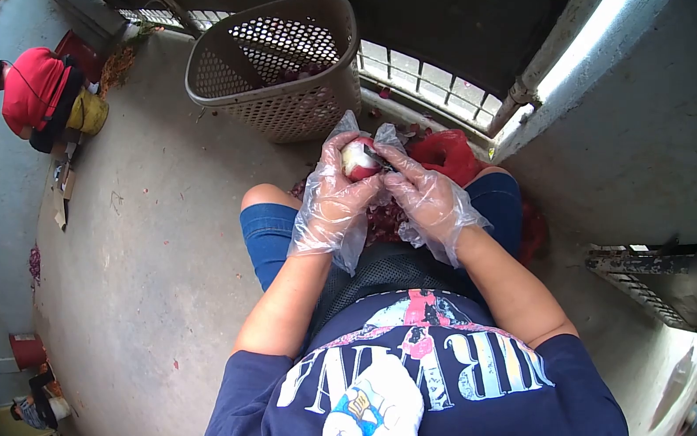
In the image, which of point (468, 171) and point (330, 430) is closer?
point (330, 430)

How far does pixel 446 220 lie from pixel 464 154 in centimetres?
45.4

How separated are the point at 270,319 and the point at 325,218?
5.42 inches

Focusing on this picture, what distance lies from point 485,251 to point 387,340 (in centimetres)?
13.7

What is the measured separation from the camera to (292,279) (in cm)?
30.0

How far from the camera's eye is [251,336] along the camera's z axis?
29.3 cm

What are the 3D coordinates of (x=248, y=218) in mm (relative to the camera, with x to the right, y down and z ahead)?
(-176, 1, 457)

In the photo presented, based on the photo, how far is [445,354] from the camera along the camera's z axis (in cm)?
20.6

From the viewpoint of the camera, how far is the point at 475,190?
0.471 metres

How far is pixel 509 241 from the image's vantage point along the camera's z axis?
0.456m

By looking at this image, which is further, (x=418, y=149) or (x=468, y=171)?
(x=418, y=149)

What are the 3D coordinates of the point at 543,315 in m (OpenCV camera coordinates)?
(0.228, 0.116, 0.241)

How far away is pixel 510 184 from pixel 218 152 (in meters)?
0.976

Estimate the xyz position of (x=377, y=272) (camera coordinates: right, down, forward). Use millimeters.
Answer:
(38, 73, 354)

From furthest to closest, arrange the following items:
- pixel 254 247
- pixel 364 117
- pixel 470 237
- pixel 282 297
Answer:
1. pixel 364 117
2. pixel 254 247
3. pixel 282 297
4. pixel 470 237

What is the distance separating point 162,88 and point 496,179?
60.36 inches

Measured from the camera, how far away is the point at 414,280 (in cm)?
35.1

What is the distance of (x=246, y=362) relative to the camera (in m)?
0.264

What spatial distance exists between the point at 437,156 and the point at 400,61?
405mm

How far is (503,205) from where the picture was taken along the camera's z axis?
0.441 m

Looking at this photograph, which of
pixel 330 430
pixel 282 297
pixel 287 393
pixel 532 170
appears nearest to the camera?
pixel 330 430

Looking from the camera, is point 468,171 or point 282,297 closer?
point 282,297

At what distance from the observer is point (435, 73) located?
2.778 ft
